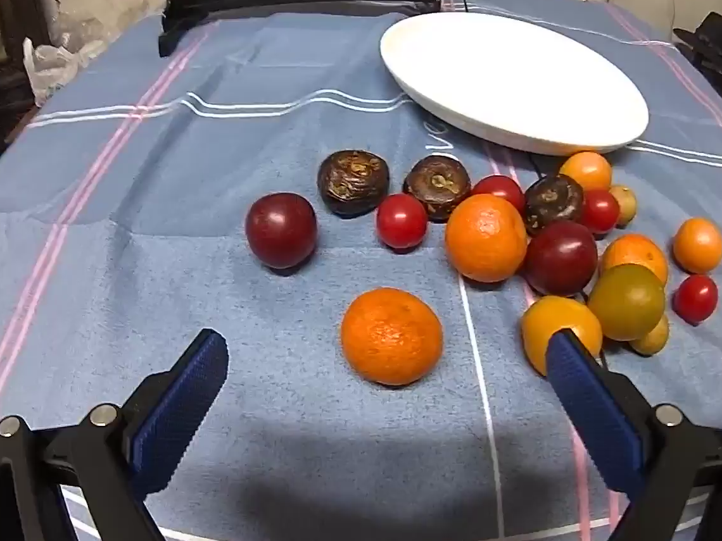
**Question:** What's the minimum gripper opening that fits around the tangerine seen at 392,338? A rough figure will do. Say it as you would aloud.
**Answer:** four centimetres

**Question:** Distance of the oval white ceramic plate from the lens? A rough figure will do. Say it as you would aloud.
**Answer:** thirty-five centimetres

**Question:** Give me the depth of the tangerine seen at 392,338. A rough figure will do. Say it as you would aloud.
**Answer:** fifteen centimetres

